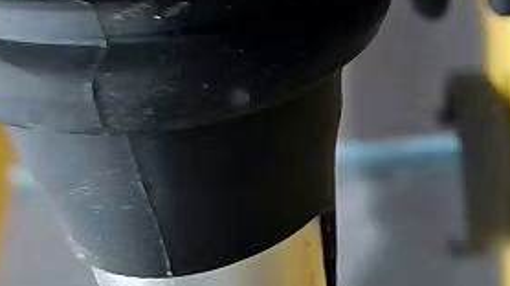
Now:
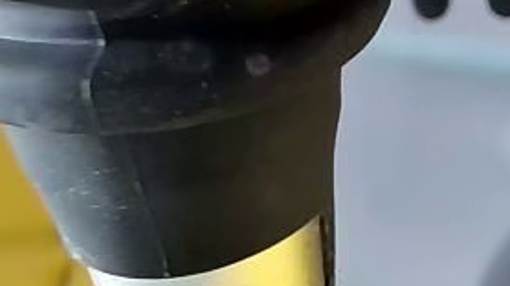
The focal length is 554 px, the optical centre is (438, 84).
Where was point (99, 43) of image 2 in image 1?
on the gripper
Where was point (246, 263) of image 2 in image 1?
on the gripper
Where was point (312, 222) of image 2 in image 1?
on the gripper
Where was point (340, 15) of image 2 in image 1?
on the gripper
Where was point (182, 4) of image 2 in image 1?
on the gripper
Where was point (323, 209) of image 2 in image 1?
on the gripper
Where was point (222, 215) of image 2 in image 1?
on the gripper
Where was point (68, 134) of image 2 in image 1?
on the gripper
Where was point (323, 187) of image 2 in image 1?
on the gripper
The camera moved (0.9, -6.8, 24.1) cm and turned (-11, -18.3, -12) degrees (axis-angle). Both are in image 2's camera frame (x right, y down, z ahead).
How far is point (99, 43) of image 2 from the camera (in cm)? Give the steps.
Same point in image 1: it moves with the camera, so can't triangulate
Estimated depth ≈ 5.6 cm
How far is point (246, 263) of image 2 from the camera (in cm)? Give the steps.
Same point in image 1: it moves with the camera, so can't triangulate
Estimated depth ≈ 7.3 cm
